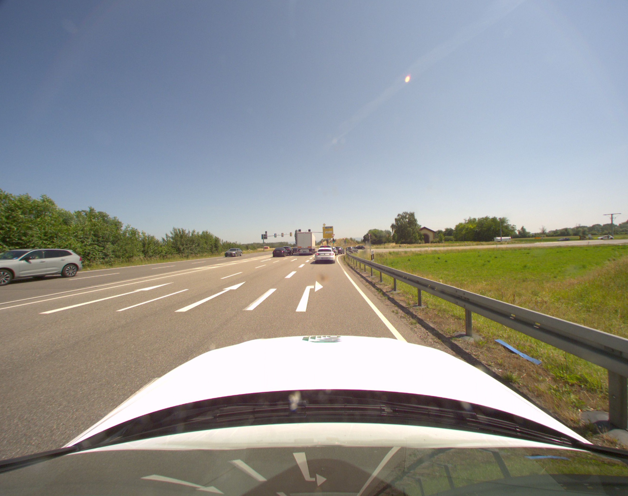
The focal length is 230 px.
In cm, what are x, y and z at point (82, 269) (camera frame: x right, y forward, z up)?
(-1412, 1404, -133)

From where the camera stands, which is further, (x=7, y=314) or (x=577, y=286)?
(x=577, y=286)

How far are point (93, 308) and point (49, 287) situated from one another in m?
6.53

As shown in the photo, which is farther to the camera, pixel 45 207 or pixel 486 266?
pixel 486 266

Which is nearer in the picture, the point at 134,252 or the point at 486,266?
the point at 134,252

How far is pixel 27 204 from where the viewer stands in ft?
56.0

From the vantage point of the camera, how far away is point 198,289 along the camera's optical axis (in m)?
8.82

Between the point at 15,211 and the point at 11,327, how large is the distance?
778 inches

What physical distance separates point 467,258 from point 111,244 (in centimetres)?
5042

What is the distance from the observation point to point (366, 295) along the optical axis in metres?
7.32

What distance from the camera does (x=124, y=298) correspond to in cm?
742

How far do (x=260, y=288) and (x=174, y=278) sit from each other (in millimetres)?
6391

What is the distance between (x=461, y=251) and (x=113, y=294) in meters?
65.7

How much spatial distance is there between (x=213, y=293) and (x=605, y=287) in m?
15.1

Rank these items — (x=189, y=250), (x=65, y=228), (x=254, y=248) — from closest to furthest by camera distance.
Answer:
(x=65, y=228) < (x=189, y=250) < (x=254, y=248)

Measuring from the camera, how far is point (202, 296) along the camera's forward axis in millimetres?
7522

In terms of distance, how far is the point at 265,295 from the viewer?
747 centimetres

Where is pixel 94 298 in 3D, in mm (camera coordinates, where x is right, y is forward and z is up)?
(-7180, 7521, -1641)

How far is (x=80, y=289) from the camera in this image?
30.3 feet

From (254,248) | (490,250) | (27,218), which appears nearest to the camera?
(27,218)

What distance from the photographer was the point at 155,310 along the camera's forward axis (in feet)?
19.7

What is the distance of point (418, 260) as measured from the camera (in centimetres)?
4226

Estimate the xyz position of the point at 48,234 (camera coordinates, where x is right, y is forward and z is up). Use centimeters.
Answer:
(-2040, 1776, 93)
